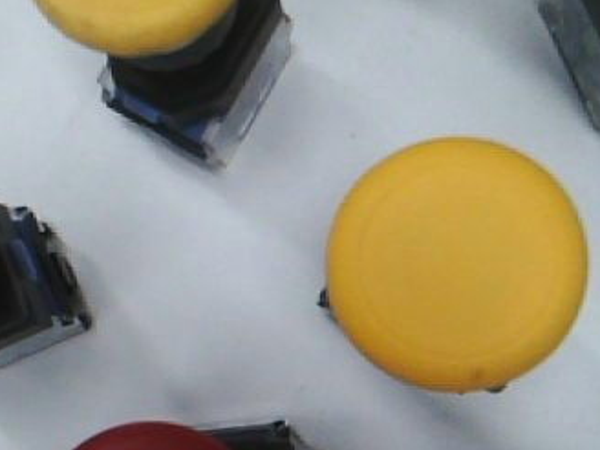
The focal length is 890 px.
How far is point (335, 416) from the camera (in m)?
0.21
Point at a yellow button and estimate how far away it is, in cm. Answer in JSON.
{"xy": [458, 240], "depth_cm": 13.1}
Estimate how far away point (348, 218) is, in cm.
13.5
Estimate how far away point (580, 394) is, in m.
0.20
